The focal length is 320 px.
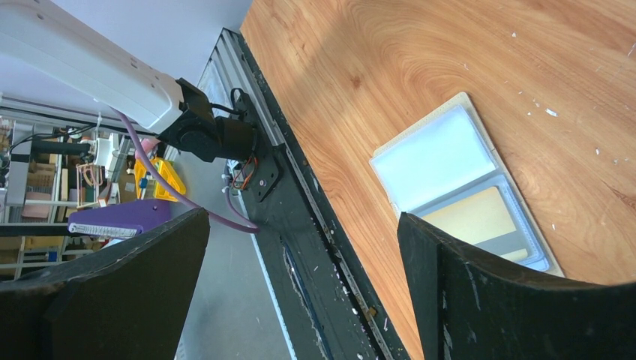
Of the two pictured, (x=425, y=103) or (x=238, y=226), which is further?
(x=238, y=226)

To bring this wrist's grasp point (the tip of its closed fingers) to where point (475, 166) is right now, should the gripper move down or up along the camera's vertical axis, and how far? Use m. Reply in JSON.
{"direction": "up", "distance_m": 0.027}

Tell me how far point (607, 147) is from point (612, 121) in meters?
0.017

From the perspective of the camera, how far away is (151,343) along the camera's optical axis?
99mm

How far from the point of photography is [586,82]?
210mm

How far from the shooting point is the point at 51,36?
28.7cm

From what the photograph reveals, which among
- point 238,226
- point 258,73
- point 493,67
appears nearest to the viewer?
point 493,67

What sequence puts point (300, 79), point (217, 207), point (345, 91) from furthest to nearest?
1. point (217, 207)
2. point (300, 79)
3. point (345, 91)

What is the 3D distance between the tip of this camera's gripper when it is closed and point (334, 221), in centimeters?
23.2

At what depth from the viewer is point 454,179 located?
0.858 feet

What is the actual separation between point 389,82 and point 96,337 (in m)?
0.320

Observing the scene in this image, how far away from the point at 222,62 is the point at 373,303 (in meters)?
0.559

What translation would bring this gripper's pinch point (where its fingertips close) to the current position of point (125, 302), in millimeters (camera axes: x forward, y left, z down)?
(-64, 45, 15)

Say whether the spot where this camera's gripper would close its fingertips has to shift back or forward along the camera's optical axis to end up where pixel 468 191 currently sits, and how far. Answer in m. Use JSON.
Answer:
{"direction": "forward", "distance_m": 0.104}

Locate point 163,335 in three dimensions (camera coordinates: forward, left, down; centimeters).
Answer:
(10.6, 5.0, 5.2)

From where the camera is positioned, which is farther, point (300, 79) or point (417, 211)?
point (300, 79)

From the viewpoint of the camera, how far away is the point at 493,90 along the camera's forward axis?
0.253 m

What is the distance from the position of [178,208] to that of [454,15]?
0.679 m

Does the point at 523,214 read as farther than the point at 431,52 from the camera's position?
No

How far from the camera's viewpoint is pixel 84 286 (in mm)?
70

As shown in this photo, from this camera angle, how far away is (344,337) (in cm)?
34.2

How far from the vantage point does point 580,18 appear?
0.710 feet

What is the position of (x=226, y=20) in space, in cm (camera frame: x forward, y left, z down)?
(66.8, 18.3, -32.9)

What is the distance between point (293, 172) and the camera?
1.463 ft

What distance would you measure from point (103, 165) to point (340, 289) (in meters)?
1.299

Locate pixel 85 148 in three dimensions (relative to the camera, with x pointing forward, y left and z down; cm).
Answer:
(127.2, 91.6, -11.7)

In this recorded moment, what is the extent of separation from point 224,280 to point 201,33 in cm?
49.8
